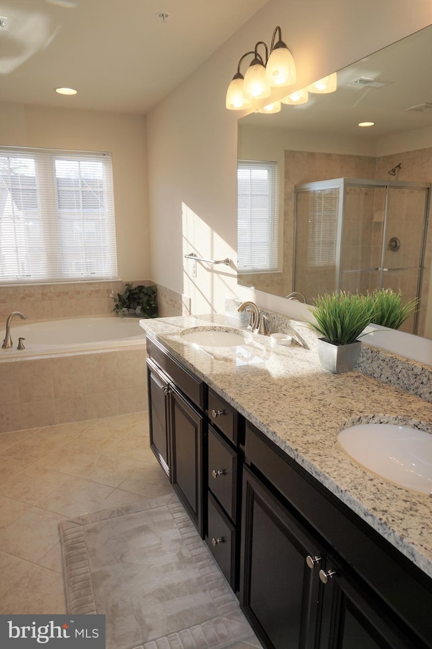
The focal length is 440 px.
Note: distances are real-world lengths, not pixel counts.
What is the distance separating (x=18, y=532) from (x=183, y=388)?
1106mm

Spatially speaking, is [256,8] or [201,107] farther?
[201,107]

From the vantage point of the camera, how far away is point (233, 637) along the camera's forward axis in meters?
1.59

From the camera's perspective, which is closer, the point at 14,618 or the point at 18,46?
the point at 14,618

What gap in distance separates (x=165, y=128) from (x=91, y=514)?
9.95ft

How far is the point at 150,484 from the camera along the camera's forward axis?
251cm

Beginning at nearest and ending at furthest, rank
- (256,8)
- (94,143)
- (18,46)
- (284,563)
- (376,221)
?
(284,563) < (376,221) < (256,8) < (18,46) < (94,143)

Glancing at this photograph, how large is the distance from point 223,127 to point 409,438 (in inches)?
85.2

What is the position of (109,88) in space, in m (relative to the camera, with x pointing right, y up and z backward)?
(-0.83, 1.84, -3.44)

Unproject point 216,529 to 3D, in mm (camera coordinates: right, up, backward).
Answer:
(1, -801, -1733)

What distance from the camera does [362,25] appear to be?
158 cm

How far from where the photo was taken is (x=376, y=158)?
1586 mm

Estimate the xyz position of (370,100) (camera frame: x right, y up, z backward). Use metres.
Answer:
(0.56, 0.81, -1.61)

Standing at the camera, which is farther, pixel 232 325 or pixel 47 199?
pixel 47 199

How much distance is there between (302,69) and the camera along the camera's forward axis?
192 centimetres

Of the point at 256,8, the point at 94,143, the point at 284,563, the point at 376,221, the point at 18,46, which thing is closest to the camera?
the point at 284,563

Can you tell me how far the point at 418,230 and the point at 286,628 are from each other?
1.25 meters

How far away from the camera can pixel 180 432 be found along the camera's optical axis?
6.70 feet

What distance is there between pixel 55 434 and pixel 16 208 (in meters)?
2.22

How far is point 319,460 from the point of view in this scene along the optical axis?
3.37 feet

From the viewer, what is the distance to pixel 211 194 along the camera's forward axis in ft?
9.67

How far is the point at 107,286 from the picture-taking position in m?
4.54

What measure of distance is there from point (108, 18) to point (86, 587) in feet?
8.92
